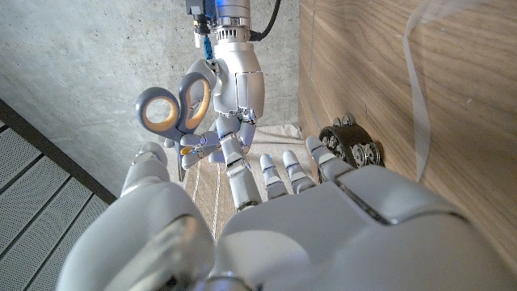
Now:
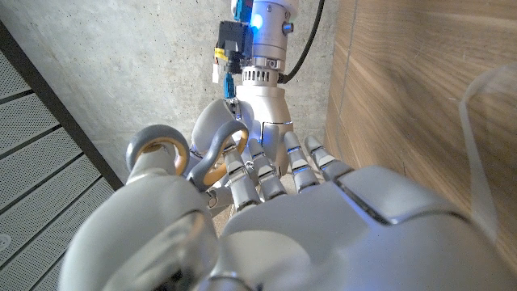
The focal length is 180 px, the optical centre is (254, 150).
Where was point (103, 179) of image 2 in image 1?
[74, 179]
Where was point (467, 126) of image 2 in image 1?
[409, 57]
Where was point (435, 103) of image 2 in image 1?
[386, 43]
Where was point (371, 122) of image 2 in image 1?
[337, 76]
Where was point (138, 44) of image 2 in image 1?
[85, 19]
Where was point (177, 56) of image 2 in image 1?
[134, 31]
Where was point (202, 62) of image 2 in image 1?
[164, 36]
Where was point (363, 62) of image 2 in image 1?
[327, 19]
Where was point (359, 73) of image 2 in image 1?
[324, 31]
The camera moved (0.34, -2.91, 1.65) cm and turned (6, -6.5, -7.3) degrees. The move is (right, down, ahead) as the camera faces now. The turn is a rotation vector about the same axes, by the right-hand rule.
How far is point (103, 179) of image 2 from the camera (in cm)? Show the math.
Match in image 1: (74, 179)
Lens distortion: small
Without the rotation = (74, 179) rotated by (-6, 6.5, 7.3) degrees = (105, 175)
Disparity in y = 175 - 179 = -4 px, too small to triangulate
Depth by eye ≈ 134.6 cm
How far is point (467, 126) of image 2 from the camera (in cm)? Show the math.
Match in image 1: (409, 57)
Lens distortion: small, but non-square pixels can throw off triangulation
Depth by eye ≈ 16.5 cm
